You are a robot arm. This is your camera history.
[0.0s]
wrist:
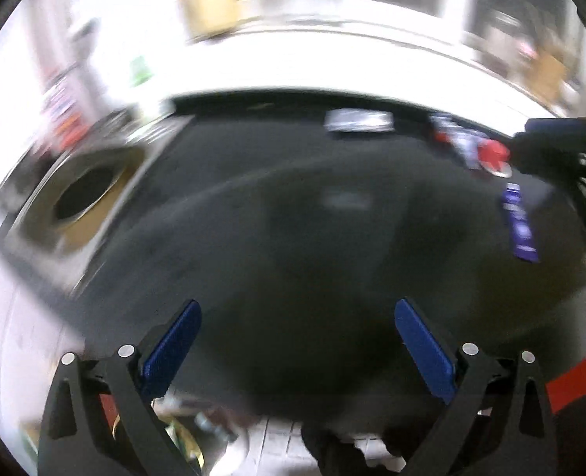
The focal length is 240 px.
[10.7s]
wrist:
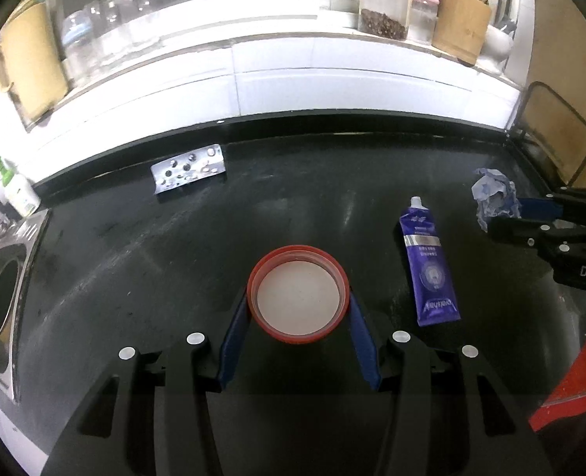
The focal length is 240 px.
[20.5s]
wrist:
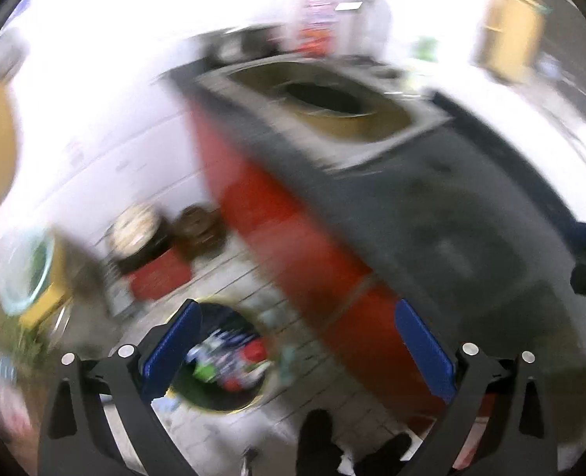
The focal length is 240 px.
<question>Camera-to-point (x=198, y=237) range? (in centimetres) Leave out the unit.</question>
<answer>90.8</answer>
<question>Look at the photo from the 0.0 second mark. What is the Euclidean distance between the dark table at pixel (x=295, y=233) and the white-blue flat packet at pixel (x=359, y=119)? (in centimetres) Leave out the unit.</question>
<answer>28.3</answer>
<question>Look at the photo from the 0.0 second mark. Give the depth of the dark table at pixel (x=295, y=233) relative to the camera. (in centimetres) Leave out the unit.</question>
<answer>27.1</answer>
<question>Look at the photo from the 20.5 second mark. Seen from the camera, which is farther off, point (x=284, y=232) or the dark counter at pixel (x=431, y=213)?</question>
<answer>point (x=284, y=232)</answer>
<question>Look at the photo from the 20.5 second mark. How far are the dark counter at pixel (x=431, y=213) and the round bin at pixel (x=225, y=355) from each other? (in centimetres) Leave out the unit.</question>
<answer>58.0</answer>
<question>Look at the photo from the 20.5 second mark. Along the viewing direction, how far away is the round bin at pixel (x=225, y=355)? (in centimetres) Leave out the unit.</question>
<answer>56.7</answer>
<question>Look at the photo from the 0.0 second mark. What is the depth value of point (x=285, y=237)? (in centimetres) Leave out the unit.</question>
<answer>26.8</answer>
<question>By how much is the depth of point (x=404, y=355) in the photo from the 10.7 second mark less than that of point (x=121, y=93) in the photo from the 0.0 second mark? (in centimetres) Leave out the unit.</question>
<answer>35.2</answer>
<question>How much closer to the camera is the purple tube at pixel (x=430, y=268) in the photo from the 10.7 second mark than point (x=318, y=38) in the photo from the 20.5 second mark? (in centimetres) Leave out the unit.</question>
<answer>32.5</answer>
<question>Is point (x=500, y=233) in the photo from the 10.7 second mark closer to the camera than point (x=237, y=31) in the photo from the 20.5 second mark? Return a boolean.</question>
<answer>True</answer>
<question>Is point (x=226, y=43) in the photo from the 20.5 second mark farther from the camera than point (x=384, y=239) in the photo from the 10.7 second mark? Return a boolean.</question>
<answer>True</answer>
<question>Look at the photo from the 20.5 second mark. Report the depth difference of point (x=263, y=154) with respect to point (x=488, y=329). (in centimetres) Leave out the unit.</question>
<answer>12.8</answer>
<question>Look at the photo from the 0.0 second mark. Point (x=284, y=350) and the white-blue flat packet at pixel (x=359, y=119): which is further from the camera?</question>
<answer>white-blue flat packet at pixel (x=359, y=119)</answer>
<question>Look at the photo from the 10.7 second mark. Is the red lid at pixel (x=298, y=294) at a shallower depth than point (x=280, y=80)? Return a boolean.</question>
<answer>True</answer>
